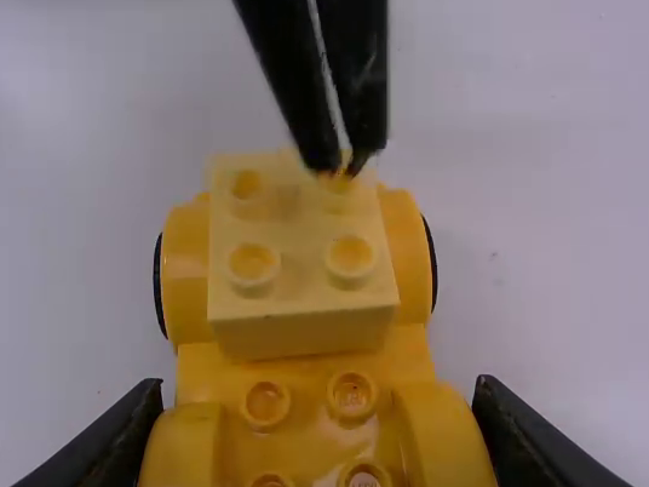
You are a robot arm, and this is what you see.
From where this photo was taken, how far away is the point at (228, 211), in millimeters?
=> 89 mm
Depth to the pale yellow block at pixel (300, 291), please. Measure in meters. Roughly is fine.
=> 0.08 m
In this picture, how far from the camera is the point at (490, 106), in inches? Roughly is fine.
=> 7 in
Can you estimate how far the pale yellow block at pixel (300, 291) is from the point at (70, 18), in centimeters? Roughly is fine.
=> 19 cm
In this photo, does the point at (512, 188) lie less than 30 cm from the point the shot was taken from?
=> yes
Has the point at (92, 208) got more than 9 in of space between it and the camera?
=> no
